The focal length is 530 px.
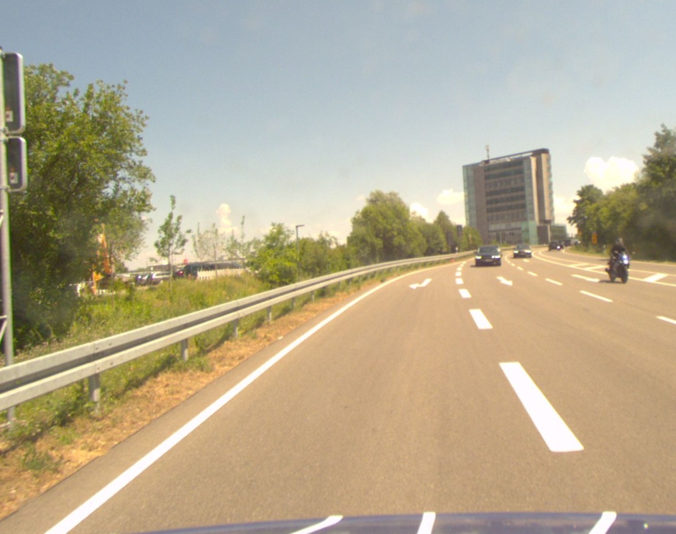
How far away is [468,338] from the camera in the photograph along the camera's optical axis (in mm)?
9216

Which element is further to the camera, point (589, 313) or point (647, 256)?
point (647, 256)

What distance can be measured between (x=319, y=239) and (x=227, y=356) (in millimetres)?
39194

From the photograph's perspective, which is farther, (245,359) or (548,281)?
(548,281)

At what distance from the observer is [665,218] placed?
3739cm

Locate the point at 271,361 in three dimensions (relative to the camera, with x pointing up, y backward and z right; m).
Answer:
(-1.45, -8.56, -0.91)

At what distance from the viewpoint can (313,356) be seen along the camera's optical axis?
864cm

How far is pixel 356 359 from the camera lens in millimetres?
8265

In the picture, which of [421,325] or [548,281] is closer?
[421,325]

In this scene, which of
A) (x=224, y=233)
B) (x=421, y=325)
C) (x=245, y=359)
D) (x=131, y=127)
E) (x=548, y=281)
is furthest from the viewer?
(x=224, y=233)

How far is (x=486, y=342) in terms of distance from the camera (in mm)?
8873

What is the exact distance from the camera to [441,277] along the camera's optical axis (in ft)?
85.8

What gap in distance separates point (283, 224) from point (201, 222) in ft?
79.6

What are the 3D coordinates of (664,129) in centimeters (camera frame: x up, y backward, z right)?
(1050, -3673, 2515)

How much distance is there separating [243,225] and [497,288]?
64.6ft

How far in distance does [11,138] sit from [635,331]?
9.19 m

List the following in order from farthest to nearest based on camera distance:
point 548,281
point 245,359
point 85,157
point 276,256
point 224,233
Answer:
point 276,256
point 224,233
point 548,281
point 85,157
point 245,359

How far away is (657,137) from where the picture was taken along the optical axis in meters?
36.9

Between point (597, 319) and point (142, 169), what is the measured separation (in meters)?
13.0

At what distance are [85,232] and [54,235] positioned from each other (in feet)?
2.71

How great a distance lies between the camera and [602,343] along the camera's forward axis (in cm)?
796

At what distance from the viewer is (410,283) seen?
76.3 ft

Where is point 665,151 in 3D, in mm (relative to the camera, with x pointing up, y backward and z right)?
(8687, -36224, 24888)
